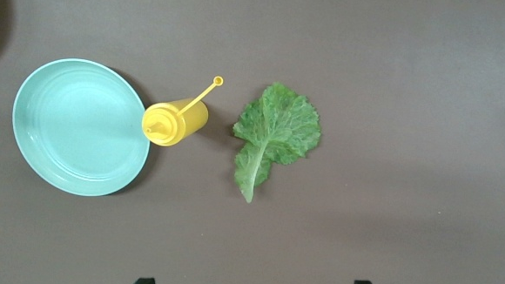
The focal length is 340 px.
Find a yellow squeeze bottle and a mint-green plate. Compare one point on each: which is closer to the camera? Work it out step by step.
Yellow squeeze bottle: at (168, 122), depth ≈ 35.3 cm
Mint-green plate: at (77, 113), depth ≈ 49.6 cm
Depths: 35.3 < 49.6
Closer: yellow squeeze bottle
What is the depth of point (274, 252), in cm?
55.1
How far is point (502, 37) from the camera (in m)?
0.472
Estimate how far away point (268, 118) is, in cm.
47.9
